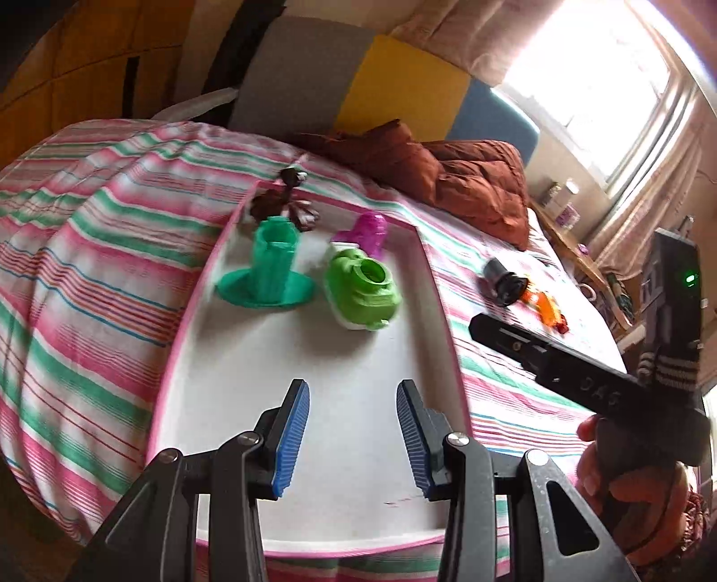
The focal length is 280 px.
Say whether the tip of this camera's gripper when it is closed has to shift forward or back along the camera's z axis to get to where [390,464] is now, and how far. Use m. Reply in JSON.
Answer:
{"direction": "forward", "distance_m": 0.030}

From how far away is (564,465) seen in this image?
0.213 m

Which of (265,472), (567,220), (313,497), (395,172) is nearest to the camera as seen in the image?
(265,472)

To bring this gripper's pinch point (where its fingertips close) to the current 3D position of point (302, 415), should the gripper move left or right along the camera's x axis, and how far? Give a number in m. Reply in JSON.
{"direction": "left", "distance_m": 0.020}

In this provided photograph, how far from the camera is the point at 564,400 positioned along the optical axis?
287 millimetres

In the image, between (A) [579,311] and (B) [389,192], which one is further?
(A) [579,311]

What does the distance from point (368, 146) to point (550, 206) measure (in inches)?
43.80

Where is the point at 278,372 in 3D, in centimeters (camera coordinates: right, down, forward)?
(-4.8, 3.9, 17.4)

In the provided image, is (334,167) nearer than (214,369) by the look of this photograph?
No

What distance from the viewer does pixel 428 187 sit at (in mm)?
410

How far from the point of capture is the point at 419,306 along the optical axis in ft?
0.848

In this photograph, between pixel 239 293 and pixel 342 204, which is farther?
pixel 342 204

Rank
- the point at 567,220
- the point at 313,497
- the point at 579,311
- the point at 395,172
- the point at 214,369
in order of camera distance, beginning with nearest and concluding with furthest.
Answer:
the point at 313,497
the point at 214,369
the point at 395,172
the point at 579,311
the point at 567,220

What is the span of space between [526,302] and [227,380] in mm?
450

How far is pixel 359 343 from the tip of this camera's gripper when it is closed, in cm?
8.2

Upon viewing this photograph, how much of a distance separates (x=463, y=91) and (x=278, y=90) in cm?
64.5

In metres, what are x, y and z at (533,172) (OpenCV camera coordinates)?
(0.956, -0.743, 1.087)

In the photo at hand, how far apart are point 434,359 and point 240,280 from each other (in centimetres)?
16.8

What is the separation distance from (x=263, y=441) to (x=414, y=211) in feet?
1.304

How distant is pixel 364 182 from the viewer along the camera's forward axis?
0.407 metres

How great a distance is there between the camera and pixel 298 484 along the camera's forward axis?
0.443 ft

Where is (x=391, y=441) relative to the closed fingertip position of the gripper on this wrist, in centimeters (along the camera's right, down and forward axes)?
(2.7, 5.2, 4.1)

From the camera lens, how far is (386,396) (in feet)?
0.627

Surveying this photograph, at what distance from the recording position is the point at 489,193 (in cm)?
46.0

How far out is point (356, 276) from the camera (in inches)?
7.64

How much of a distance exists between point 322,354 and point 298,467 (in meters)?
0.081

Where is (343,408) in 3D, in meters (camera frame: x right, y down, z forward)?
(-0.006, 0.063, 0.175)
